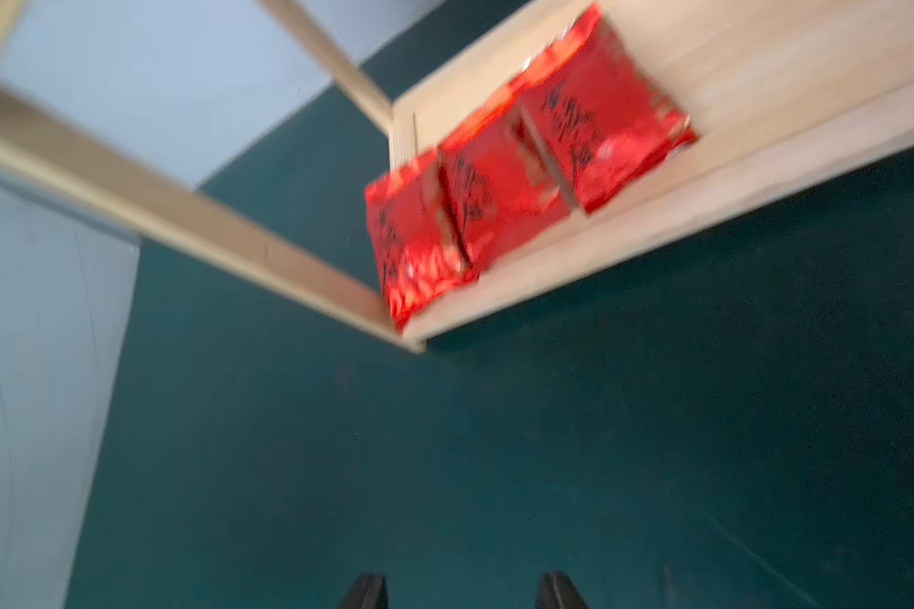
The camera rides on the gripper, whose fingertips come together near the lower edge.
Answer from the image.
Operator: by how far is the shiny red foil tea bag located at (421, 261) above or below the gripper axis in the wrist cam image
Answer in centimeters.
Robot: up: 2.4
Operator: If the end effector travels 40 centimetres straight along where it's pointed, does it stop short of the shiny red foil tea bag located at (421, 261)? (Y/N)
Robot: N.
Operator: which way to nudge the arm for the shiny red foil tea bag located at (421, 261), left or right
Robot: left
